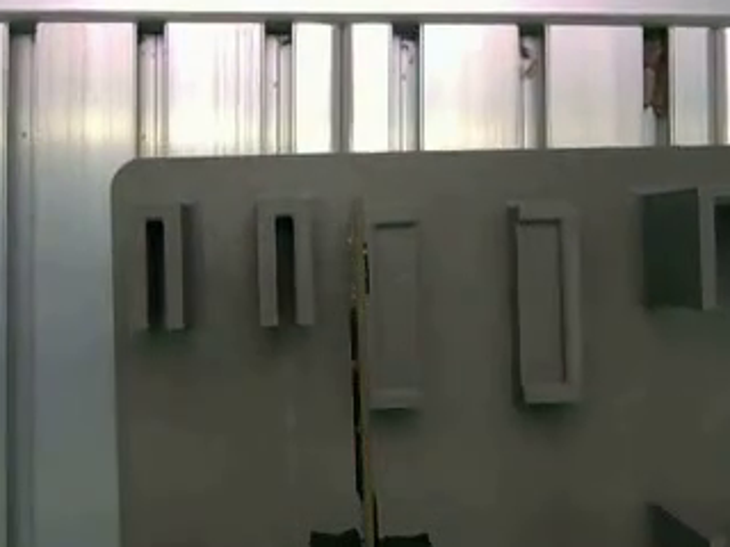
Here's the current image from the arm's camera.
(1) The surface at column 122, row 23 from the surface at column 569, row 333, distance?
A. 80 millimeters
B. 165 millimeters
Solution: B. 165 millimeters
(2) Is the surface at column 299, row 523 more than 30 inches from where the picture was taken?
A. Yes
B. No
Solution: B. No
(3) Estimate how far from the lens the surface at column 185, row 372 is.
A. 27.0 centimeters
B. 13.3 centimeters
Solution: A. 27.0 centimeters
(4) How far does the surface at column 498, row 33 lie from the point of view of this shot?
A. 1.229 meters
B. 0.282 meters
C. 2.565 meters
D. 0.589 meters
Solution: B. 0.282 meters
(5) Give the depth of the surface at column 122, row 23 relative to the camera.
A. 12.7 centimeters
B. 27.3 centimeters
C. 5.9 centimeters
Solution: B. 27.3 centimeters
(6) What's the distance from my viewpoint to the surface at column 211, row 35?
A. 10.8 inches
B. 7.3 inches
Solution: A. 10.8 inches
